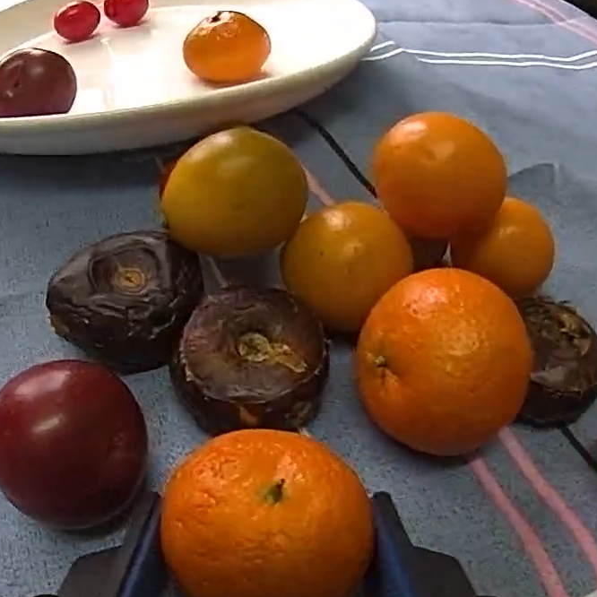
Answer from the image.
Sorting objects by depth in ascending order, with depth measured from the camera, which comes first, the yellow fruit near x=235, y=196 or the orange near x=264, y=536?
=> the orange
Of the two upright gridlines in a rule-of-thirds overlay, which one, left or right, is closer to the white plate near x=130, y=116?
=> left
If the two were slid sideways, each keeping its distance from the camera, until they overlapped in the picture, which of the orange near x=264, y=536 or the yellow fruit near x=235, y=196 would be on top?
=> the orange
